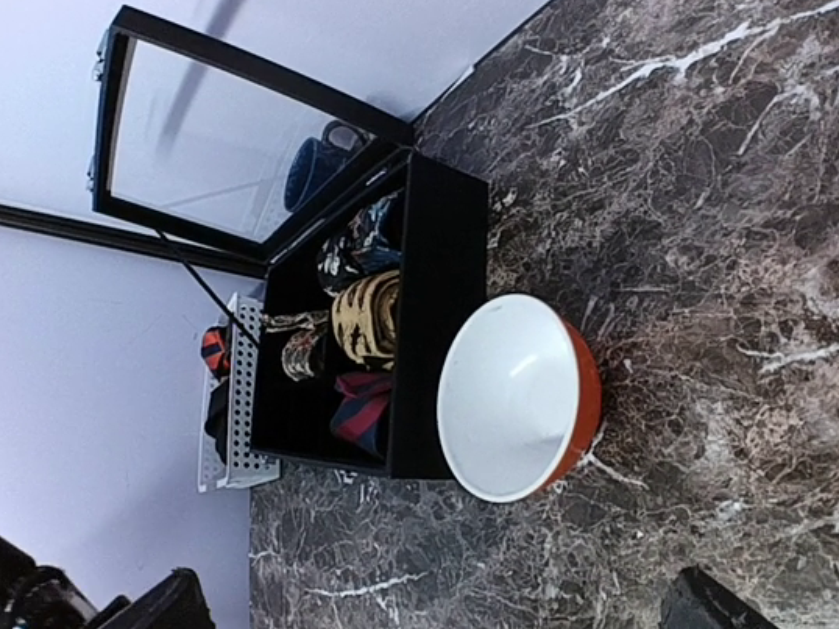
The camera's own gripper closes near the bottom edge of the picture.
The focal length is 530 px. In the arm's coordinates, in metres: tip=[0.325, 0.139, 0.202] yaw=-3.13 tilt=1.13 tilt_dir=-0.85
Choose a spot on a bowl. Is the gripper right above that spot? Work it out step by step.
Bowl: at (520, 386)
Spot straight below the gripper: (779, 525)
Error right in the image: about -0.152 m
Error up in the image: about 0.095 m
Image right, in the arm's axes = (cos(yaw), sin(yaw)) = (cos(-3.13), sin(-3.13)) = (-1.000, -0.012)
Image up, in the arm's axes = (-sin(yaw), cos(yaw)) = (0.012, -1.000)
Move = error right * image right + error up * image up = -0.152 * (-1.000, -0.012) + 0.095 * (0.012, -1.000) = (0.153, -0.093) m
Goal = tip + move = (0.325, 0.139) + (0.153, -0.093) = (0.478, 0.046) m
Distance to move = sqrt(0.153^2 + (-0.093)^2) = 0.179 m
Lined up (within 0.02 m)? 0.179 >= 0.02, so no
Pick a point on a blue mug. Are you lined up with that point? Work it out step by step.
Blue mug: at (318, 159)
Spot straight below the gripper: (779, 525)
Error right in the image: about -0.295 m
Error up in the image: about 0.318 m
Image right, in the arm's axes = (cos(yaw), sin(yaw)) = (cos(-3.13), sin(-3.13)) = (-1.000, -0.012)
Image up, in the arm's axes = (-sin(yaw), cos(yaw)) = (0.012, -1.000)
Move = error right * image right + error up * image up = -0.295 * (-1.000, -0.012) + 0.318 * (0.012, -1.000) = (0.299, -0.314) m
Goal = tip + move = (0.325, 0.139) + (0.299, -0.314) = (0.624, -0.175) m
Distance to move = sqrt(0.299^2 + (-0.314)^2) = 0.434 m
Lined up (within 0.02 m)? 0.434 >= 0.02, so no
